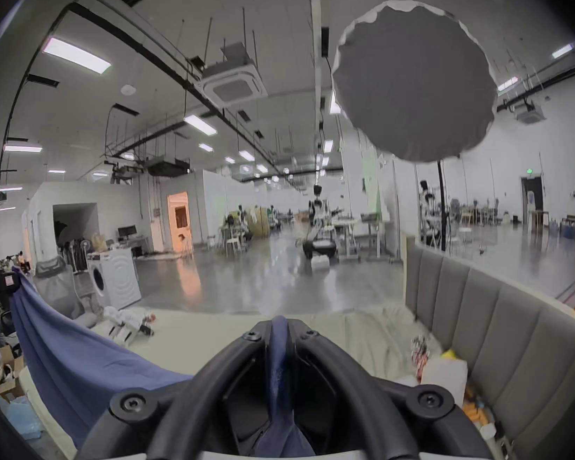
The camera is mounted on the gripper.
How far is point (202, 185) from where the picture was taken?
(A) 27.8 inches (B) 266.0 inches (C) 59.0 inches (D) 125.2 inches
(B)
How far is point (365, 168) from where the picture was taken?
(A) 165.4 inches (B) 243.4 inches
(A)
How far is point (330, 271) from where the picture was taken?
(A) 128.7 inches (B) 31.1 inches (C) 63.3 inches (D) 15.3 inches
(A)
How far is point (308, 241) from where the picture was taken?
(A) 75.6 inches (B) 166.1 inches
(B)
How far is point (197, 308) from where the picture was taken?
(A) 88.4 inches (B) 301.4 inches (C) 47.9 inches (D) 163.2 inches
(A)
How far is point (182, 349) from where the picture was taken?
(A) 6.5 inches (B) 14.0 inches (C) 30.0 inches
(C)
